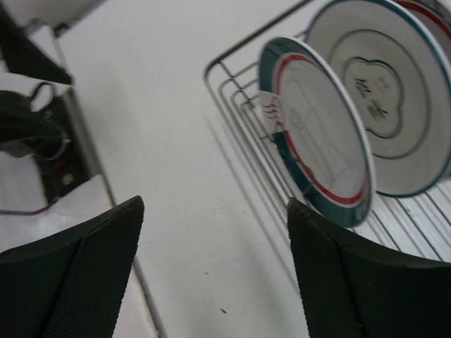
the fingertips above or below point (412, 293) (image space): above
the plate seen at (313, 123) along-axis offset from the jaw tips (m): 0.130
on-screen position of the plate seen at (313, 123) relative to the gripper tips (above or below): above
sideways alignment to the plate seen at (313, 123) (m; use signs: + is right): +0.093
